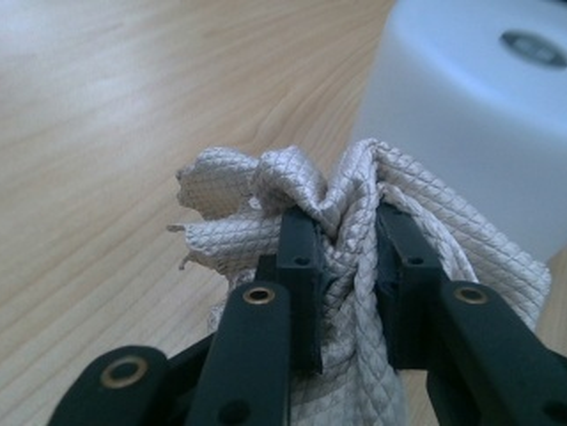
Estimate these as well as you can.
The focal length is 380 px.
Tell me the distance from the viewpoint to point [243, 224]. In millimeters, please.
It's 103 mm away.
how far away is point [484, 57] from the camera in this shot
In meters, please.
I'd say 0.096 m.
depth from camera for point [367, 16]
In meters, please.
0.374 m or so.
